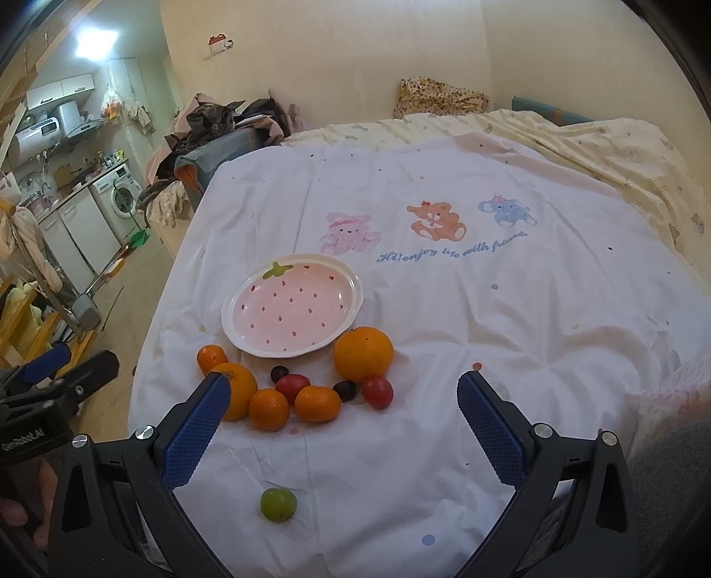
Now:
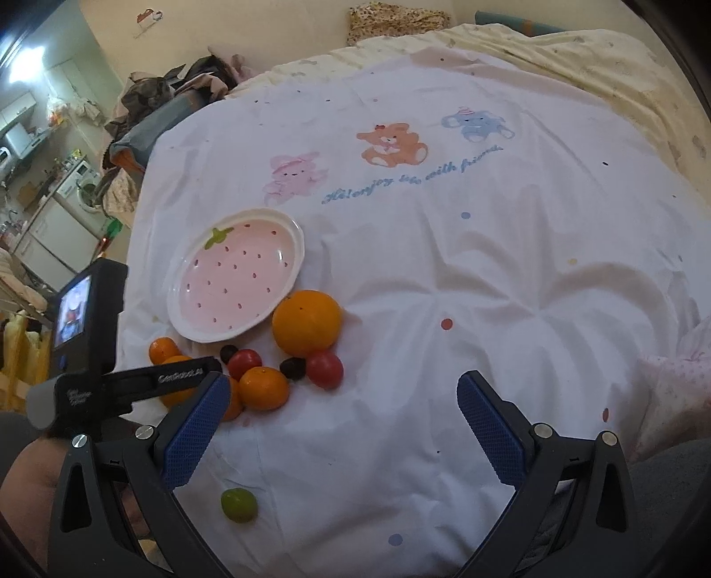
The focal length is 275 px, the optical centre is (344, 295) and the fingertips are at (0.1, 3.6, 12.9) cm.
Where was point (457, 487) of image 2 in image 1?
[481, 495]
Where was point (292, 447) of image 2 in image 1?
[342, 454]
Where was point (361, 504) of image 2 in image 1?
[401, 507]
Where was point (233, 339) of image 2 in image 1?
[289, 359]
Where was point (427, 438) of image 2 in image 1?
[459, 453]
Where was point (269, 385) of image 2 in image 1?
[326, 399]
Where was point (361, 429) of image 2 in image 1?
[407, 441]
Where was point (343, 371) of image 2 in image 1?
[393, 395]
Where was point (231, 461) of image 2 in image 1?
[275, 464]
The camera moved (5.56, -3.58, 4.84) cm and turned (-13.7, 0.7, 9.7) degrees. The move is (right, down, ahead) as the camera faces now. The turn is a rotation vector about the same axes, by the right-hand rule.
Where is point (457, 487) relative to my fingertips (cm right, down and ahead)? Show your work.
In image 1: (481, 495)
Lens distortion: large, but it has little effect on this depth
Without the rotation = (481, 495) rotated by (13.7, -0.7, -9.7) degrees = (484, 386)
Parallax in y = 386 - 487 = -101 px
Pixels from centre = 386 - 295 = 91 px
Depth = (focal length * move down - pixels from centre * move ahead) / parallax = (275 * (-3.58) - 91 * 4.84) / (-101) = (-984.5 - 440.44) / (-101) = -1424.94 / (-101) = 14.1 cm
Right of the camera ~ 7.7 cm
Down from the camera ~ 13.1 cm
Offset = (right, down, depth) - fingertips = (7.7, 13.1, 14.1) - (0.1, 3.6, 12.9) = (7.6, 9.5, 1.2) cm
Between the fingers? no
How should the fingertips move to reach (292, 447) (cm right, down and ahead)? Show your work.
In image 1: (342, 454)
Lens distortion: large, but it has little effect on this depth
Without the rotation = (342, 454) rotated by (13.7, -0.7, -9.7) degrees = (358, 374)
Parallax in y = 374 - 447 = -73 px
Pixels from centre = 374 - 295 = 79 px
Depth = (focal length * move down - pixels from centre * move ahead) / parallax = (275 * (-3.58) - 79 * 4.84) / (-73) = (-984.5 - 382.36) / (-73) = -1366.86 / (-73) = 18.7 cm
Right of the camera ~ -4.1 cm
Down from the camera ~ 11.7 cm
Offset = (right, down, depth) - fingertips = (-4.1, 11.7, 18.7) - (0.1, 3.6, 12.9) = (-4.2, 8.1, 5.8) cm
Between the fingers? no
